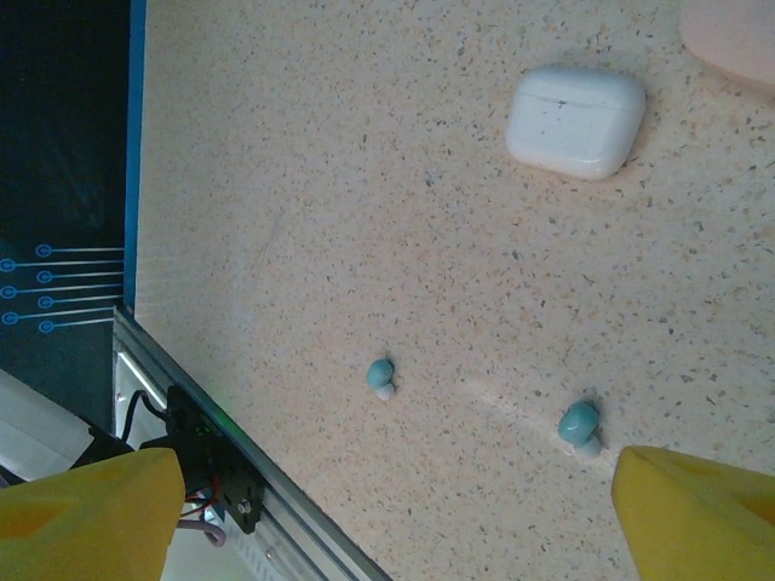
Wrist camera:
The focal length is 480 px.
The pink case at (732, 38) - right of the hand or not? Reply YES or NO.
YES.
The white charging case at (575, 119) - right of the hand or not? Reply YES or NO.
YES.
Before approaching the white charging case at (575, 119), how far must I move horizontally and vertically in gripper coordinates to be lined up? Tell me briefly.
The gripper should go 7.9 centimeters right and 5.0 centimeters up.
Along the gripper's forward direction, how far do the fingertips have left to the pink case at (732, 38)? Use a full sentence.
The gripper's remaining advance to be level with the pink case at (732, 38) is 11.7 centimeters.
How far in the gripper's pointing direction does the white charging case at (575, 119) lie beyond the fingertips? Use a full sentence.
The approach-axis offset between the TCP and the white charging case at (575, 119) is 14.9 centimeters.
